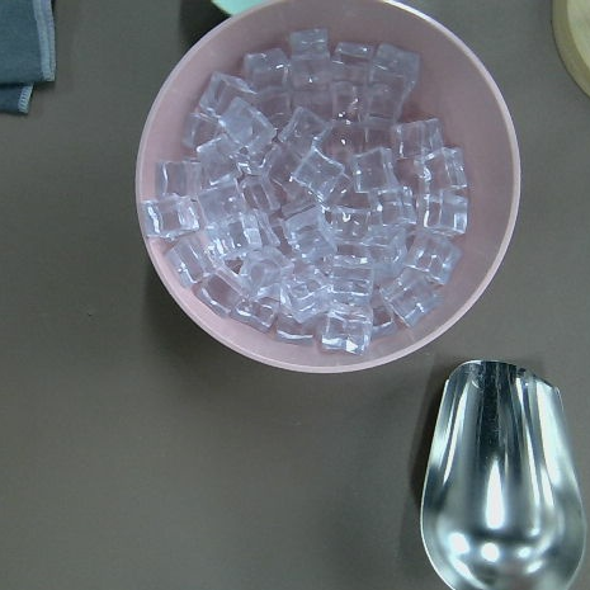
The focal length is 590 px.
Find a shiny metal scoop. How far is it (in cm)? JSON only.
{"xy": [501, 501], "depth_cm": 36.6}
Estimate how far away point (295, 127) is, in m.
0.357
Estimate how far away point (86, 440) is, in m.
0.420
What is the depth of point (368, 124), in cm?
35.8
